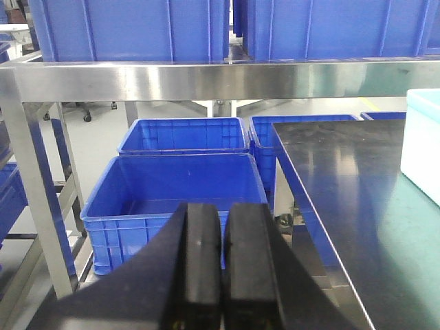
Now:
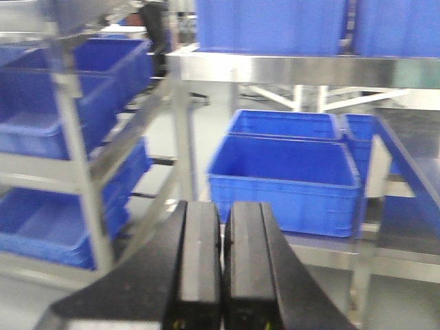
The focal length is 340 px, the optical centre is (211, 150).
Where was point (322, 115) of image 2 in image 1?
[229, 119]
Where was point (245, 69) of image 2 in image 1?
[107, 83]
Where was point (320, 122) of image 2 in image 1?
[228, 127]
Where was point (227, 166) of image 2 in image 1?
[123, 192]
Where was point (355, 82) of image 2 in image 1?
[249, 94]
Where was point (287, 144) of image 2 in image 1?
[189, 160]
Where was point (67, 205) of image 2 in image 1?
out of view
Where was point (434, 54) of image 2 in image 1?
[335, 55]
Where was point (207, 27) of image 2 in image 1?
[52, 26]
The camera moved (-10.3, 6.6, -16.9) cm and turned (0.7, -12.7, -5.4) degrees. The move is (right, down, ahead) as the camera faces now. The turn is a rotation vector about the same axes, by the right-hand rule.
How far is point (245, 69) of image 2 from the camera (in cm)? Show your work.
Match in image 1: (107, 83)
Lens distortion: small
Corrected for the turn = (107, 83) rotated by (-0.7, 12.7, 5.4) degrees = (192, 84)
Shift in x = 192 - 245 = -53 px
Pixels from centre = 192 - 211 = -19 px
Depth = (focal length * move right - pixels from centre * move ahead) / shift = (340 * (-10.3) - (-19) * (-16.9)) / (-53) = (-3502 - 321.1) / (-53) = -3823.1 / (-53) = 72.1 cm
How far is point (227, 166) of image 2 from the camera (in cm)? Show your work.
Match in image 1: (123, 192)
Lens distortion: small
Corrected for the turn = (123, 192) rotated by (-0.7, 12.7, 5.4) degrees = (196, 190)
Shift in x = 196 - 227 = -31 px
Pixels from centre = 196 - 211 = -15 px
Depth = (focal length * move right - pixels from centre * move ahead) / shift = (340 * (-10.3) - (-15) * (-16.9)) / (-31) = (-3502 - 253.5) / (-31) = -3755.5 / (-31) = 121.1 cm
